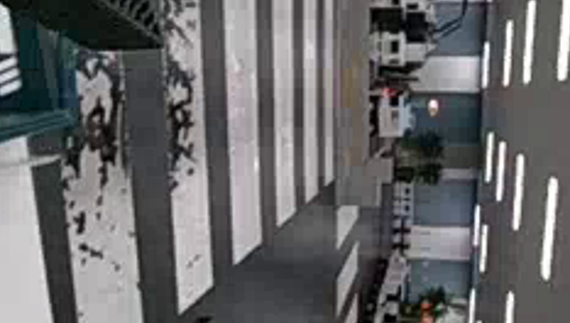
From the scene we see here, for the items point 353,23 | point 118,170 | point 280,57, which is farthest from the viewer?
point 353,23

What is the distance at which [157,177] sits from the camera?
2.457 m

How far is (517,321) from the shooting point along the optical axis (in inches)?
293.18

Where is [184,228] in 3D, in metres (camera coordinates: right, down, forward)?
(-0.489, 0.339, 2.717)

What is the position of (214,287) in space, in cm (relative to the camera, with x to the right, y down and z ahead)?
(-39.9, 72.5, 307.8)

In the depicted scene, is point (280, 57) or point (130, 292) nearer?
point (130, 292)

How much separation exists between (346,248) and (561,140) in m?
3.363

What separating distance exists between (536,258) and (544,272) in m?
0.495

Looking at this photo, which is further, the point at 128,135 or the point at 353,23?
the point at 353,23

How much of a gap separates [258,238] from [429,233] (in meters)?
11.562

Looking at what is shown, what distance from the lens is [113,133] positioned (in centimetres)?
215.2

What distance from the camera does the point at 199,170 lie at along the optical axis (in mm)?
2877

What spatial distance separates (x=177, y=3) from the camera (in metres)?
2.633

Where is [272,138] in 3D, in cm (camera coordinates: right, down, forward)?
(-8.0, -16.9, 408.3)

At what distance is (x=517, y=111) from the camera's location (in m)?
8.568

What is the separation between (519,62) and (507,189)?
228.6cm

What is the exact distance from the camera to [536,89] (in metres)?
7.151

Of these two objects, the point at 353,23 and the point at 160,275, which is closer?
the point at 160,275

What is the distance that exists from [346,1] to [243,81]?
3.673 meters

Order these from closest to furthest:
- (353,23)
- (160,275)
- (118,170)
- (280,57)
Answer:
1. (118,170)
2. (160,275)
3. (280,57)
4. (353,23)

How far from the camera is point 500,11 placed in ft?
36.297

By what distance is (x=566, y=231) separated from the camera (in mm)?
5227

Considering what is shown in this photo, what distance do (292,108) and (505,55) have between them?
7.315 meters
